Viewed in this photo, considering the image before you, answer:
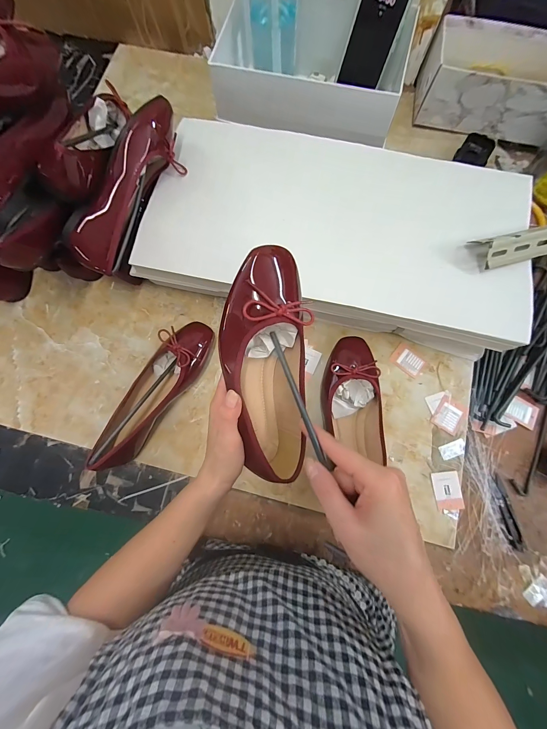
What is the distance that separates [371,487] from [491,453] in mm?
332

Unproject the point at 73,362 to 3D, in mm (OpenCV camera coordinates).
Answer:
(-322, -3, 463)

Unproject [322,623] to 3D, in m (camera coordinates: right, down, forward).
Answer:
(0.042, 0.220, 0.244)

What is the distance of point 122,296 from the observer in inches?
18.97

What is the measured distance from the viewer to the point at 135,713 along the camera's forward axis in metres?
0.158

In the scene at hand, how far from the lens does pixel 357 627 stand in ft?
0.840

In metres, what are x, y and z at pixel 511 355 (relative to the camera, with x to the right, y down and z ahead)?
(0.374, -0.014, 0.451)

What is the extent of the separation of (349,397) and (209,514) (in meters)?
0.238

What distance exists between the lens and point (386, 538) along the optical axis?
20.2 centimetres

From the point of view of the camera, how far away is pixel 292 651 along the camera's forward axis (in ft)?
0.708

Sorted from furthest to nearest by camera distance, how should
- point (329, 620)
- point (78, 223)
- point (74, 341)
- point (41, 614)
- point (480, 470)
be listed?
point (74, 341) → point (480, 470) → point (78, 223) → point (41, 614) → point (329, 620)

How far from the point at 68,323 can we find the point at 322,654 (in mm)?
535

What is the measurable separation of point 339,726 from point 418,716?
0.224ft

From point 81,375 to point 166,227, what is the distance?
267 mm

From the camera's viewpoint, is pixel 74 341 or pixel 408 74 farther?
pixel 408 74

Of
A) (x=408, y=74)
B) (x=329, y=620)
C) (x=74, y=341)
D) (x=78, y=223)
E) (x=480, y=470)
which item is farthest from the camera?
(x=408, y=74)

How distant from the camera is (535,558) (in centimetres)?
39.2

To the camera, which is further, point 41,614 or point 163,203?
point 163,203

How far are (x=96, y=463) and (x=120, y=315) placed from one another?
237mm

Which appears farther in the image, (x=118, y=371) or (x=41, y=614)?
(x=118, y=371)

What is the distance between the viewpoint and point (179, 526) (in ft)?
0.985

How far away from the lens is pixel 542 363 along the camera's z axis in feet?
1.498

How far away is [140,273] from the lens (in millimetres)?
444
